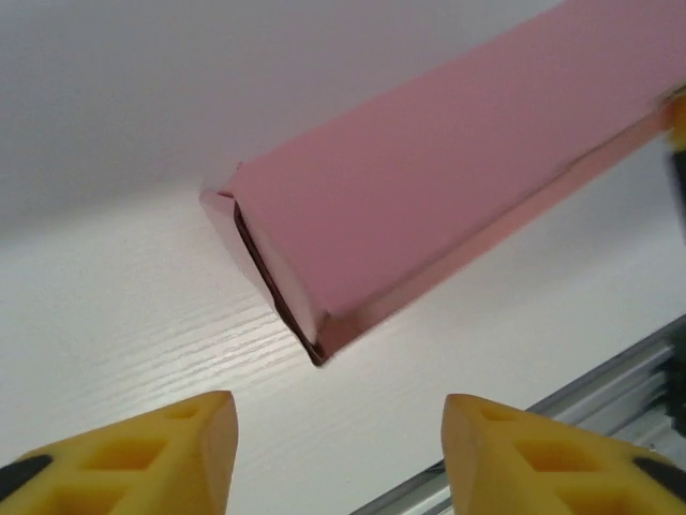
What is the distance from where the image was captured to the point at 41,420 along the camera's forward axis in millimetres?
162

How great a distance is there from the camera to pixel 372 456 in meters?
0.234

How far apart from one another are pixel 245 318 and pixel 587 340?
240 millimetres

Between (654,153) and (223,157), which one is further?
(654,153)

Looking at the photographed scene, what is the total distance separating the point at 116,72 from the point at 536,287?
244 millimetres

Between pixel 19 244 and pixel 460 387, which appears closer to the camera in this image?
pixel 19 244

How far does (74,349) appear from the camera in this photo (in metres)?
0.161

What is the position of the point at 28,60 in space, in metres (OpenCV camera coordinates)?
(-0.105, -0.066, 0.140)

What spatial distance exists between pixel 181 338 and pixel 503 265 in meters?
0.176

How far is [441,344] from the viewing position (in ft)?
0.775

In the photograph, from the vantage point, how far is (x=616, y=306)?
0.969 feet

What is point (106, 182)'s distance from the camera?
15.6cm

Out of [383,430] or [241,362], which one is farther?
[383,430]

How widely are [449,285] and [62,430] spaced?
0.189 m

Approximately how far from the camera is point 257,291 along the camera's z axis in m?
0.187

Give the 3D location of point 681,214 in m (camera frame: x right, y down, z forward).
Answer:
(0.251, -0.032, 0.306)

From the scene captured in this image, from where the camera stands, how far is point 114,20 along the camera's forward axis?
0.148 meters
